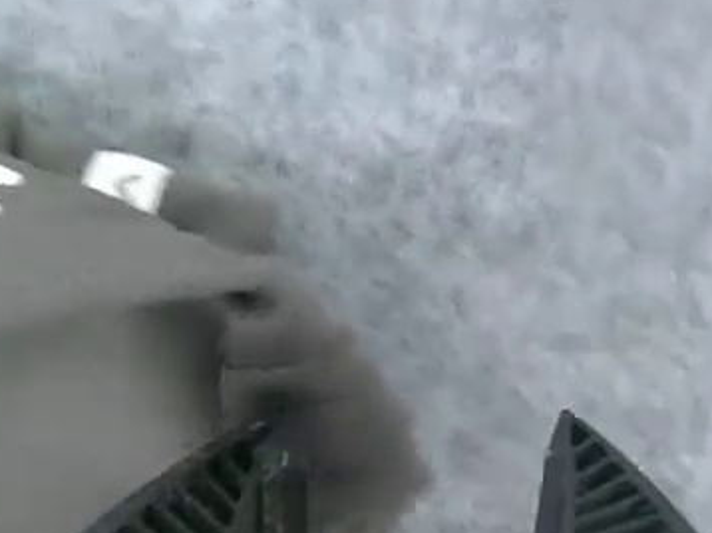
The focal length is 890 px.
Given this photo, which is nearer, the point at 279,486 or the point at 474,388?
the point at 279,486

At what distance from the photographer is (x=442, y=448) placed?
158 millimetres

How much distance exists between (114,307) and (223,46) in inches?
1.86

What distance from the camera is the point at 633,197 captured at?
0.163m

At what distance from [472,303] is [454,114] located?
0.109ft

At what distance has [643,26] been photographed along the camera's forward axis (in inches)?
6.41

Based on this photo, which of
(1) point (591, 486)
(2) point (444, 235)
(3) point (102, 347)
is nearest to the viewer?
(1) point (591, 486)

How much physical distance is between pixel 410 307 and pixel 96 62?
0.066 metres

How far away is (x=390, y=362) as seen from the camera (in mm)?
156

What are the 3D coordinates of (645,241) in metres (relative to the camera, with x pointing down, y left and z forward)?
(-0.005, -0.053, 0.164)

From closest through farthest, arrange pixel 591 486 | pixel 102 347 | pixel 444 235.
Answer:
pixel 591 486, pixel 102 347, pixel 444 235

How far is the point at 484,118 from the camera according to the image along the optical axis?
15.8cm

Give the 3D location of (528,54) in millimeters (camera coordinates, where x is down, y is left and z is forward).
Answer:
(-37, -30, 159)

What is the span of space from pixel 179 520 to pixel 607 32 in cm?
11.3

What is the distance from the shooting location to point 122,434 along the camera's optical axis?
0.451 feet

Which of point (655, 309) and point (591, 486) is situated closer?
point (591, 486)

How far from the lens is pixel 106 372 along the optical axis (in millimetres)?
136

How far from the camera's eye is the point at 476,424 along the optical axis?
0.523 ft

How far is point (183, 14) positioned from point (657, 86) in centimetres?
8.5

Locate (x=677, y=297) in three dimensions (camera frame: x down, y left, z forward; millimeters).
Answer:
(6, -60, 165)

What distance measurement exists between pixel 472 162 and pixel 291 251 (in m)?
0.036

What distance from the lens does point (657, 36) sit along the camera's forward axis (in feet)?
0.536

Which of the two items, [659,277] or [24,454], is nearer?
[24,454]
